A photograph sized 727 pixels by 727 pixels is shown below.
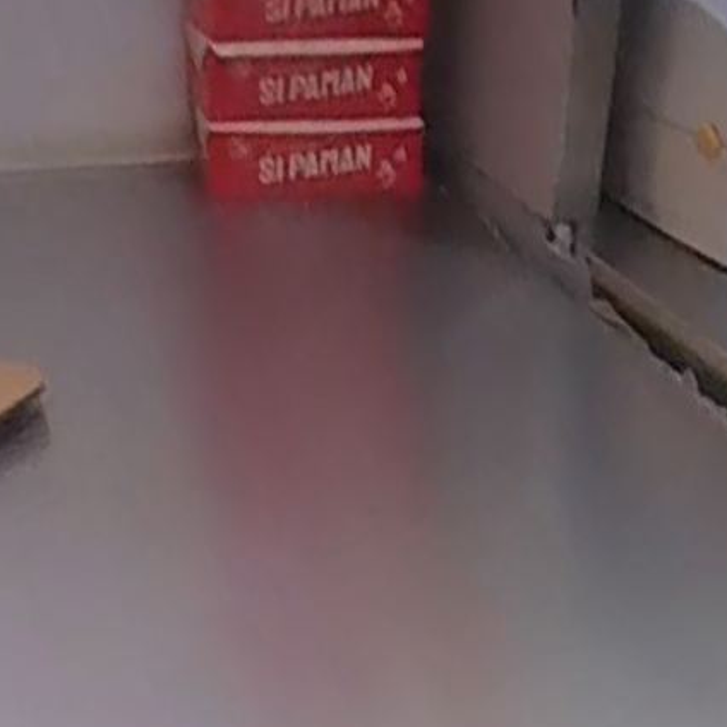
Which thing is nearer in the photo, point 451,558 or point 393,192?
point 393,192

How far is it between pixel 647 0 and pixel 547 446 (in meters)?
0.38

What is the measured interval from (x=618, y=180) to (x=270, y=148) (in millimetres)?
262

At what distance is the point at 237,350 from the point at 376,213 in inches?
10.48

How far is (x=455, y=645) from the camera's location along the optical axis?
1.12 metres

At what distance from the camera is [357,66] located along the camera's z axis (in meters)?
0.89

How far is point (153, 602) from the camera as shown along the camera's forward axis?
1308 millimetres

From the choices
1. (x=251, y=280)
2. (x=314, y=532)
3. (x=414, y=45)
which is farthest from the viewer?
(x=314, y=532)

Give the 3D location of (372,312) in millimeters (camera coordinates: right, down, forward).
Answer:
(9, -47, 1126)

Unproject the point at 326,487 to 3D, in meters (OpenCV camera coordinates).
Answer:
(-0.038, 0.129, 1.249)

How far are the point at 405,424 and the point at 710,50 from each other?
539 millimetres

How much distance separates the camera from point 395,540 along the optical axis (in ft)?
4.05

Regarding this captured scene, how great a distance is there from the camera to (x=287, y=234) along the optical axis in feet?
3.43

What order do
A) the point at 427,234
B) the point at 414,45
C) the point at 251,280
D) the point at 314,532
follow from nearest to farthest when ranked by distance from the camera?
the point at 414,45 < the point at 427,234 < the point at 251,280 < the point at 314,532

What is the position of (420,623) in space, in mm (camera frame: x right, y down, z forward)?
(56, 254, 1168)

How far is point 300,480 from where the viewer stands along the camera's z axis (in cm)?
125.2

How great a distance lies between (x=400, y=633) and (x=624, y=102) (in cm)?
57.4

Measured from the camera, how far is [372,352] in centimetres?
116.4

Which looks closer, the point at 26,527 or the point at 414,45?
the point at 414,45

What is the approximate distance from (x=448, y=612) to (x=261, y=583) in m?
0.24

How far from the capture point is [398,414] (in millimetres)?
1186

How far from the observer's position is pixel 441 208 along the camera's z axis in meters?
0.99

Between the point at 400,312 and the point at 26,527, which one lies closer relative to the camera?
the point at 400,312
